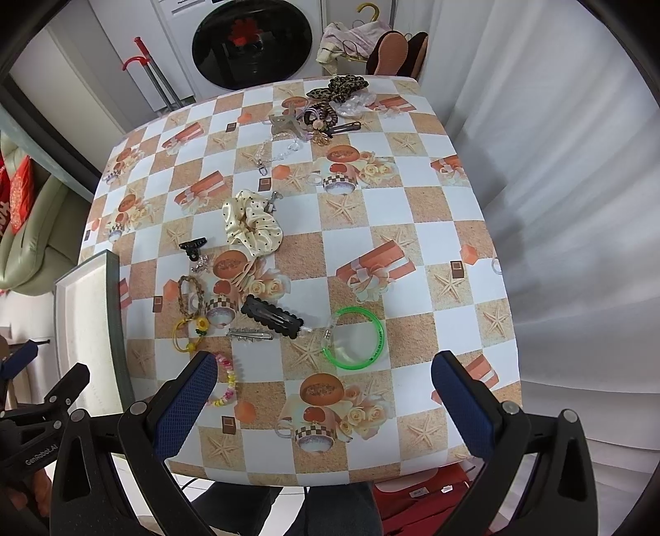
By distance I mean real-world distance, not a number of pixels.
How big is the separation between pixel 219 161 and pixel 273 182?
12.4 cm

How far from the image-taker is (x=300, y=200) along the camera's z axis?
357 mm

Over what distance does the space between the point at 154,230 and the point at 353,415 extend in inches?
16.53

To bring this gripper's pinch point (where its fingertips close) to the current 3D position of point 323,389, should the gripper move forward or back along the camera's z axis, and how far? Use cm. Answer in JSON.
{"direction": "forward", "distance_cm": 16.2}

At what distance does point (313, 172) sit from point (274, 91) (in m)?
0.258

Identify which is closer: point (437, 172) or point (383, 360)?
point (383, 360)

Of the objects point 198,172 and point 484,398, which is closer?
point 484,398

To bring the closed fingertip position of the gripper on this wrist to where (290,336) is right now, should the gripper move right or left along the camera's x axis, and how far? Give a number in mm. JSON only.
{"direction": "left", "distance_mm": 41}

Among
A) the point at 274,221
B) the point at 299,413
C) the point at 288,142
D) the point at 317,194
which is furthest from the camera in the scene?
the point at 288,142

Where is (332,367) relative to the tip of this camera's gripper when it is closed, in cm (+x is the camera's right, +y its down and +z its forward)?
(1.0, 6.9, 17.0)

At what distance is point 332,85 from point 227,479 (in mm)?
692

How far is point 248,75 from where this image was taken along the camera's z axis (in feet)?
2.503

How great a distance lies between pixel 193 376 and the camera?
3.36 inches

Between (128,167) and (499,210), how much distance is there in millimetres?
870

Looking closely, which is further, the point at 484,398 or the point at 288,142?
the point at 288,142

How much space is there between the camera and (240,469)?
0.261 metres

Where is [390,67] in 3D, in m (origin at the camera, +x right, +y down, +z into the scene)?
(0.212, -0.685, 0.577)

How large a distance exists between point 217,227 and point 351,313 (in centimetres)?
23.2

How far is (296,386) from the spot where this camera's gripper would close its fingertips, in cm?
19.2

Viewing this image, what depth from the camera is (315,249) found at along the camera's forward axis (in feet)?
1.105

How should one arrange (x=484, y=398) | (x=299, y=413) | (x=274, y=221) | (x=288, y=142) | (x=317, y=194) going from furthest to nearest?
(x=288, y=142) → (x=317, y=194) → (x=274, y=221) → (x=299, y=413) → (x=484, y=398)

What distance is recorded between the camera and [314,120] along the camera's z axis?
0.382m

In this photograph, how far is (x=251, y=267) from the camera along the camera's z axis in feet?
1.092

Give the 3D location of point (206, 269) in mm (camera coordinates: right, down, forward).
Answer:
(-167, -17, 336)

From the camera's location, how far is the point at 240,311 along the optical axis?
1.028 ft

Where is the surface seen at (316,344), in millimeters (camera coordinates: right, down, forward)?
(-9, 78, 306)

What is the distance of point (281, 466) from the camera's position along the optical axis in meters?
0.263
